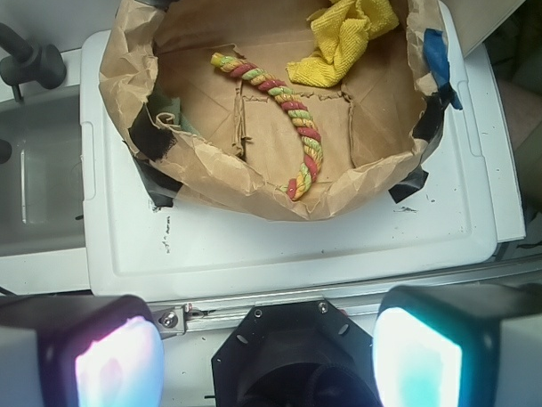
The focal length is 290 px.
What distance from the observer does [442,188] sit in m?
0.30

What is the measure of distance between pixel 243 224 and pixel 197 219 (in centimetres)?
4.7

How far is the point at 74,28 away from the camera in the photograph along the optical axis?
30.6 centimetres

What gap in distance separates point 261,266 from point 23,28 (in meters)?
0.37

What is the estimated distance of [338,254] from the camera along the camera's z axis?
0.953 ft

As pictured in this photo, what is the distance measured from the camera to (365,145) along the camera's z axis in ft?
0.95

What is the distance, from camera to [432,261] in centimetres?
29.0

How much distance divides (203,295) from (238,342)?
0.187 ft

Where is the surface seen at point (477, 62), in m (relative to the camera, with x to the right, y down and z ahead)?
(0.230, -0.156, 0.316)

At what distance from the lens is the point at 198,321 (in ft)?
0.93

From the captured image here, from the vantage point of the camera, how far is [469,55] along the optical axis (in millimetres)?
317

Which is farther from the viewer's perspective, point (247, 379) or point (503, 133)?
point (503, 133)

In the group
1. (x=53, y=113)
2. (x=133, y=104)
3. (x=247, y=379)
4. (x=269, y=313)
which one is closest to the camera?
(x=133, y=104)

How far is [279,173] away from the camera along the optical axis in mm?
291

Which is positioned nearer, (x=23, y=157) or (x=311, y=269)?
(x=311, y=269)

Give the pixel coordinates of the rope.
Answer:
(288, 104)

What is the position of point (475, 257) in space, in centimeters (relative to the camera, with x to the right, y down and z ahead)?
(20.6, 5.4, 29.1)

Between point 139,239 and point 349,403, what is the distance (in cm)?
23.5
